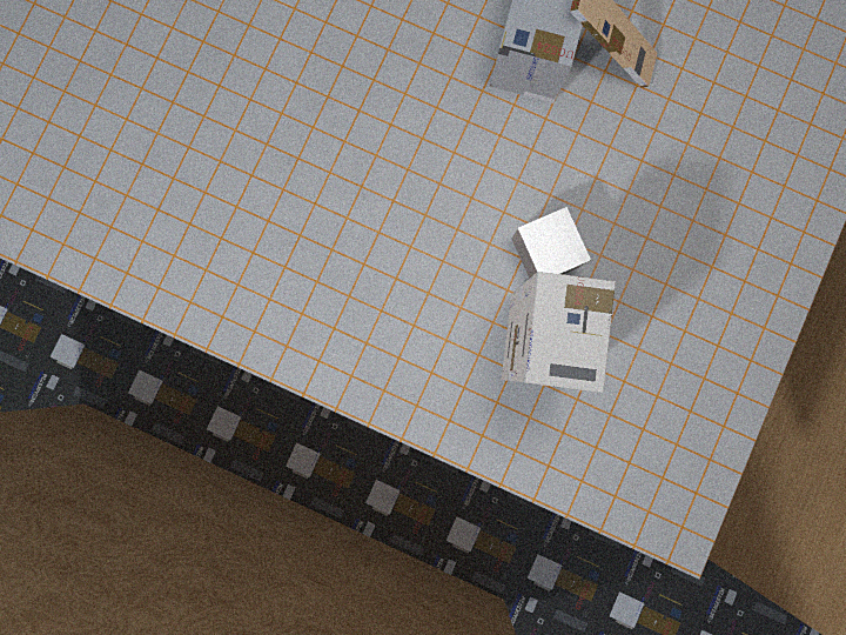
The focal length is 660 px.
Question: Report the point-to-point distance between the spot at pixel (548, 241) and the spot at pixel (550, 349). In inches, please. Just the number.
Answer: 7

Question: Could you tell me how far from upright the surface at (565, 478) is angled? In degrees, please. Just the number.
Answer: 90

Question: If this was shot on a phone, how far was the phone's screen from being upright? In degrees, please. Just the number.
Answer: 85

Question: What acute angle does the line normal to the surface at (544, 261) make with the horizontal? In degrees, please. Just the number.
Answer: 90

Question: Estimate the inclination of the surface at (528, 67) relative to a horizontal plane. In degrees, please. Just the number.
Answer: 90

